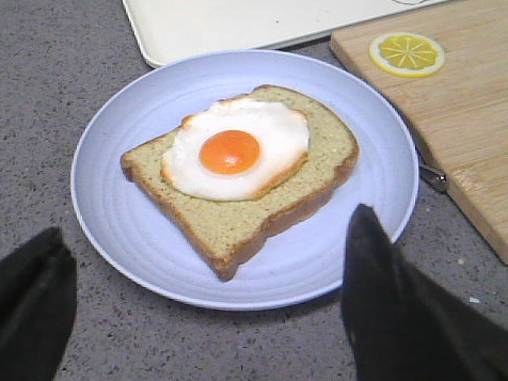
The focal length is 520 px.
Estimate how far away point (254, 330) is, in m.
0.29
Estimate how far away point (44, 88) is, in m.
0.46
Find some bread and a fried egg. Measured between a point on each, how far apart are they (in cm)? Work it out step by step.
Bread: pixel (226, 232), depth ~ 31.2 cm
Fried egg: pixel (234, 149), depth ~ 33.8 cm
Gap across the image ~ 4.9 cm
Depth gap = 33.8 - 31.2 = 2.6 cm
Total distance = sqrt(gap across the image**2 + depth gap**2) = sqrt(4.9**2 + 2.6**2) = 5.5 cm
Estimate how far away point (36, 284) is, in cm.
9.1
